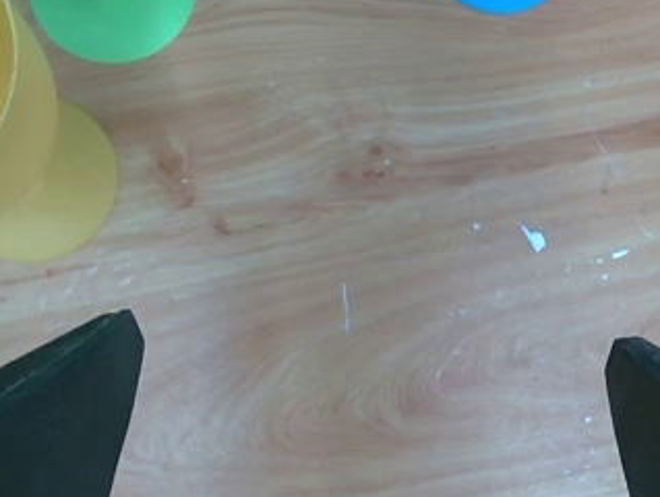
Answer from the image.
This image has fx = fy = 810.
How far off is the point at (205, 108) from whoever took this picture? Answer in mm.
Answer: 372 millimeters.
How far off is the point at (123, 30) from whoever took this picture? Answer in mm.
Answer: 370 millimeters.
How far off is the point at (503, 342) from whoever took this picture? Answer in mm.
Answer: 369 millimeters.
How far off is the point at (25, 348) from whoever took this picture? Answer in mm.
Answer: 358 millimeters.
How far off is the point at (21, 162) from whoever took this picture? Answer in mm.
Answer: 230 millimeters.
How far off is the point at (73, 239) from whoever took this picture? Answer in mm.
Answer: 362 millimeters.
